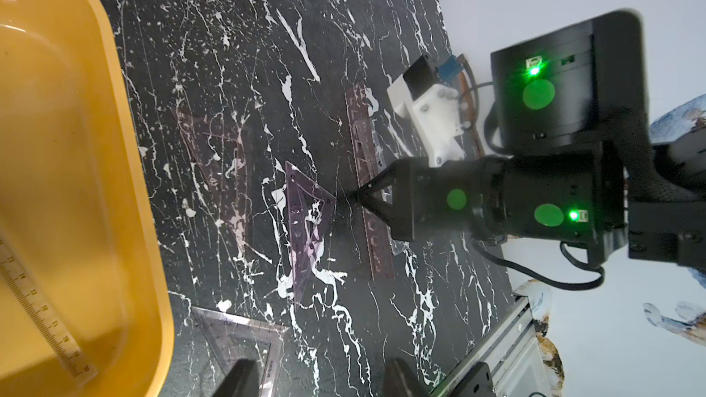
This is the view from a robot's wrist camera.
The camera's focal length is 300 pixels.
<question>For someone facing the lens head-on, which arm, left or right, would have to reach across their body to touch the mustard-yellow storage box @ (137, 203)?</question>
<answer>left</answer>
<question>Turn this picture through a full turn: is the mustard-yellow storage box @ (137, 203) then on the right or left of it?</question>
<answer>left</answer>
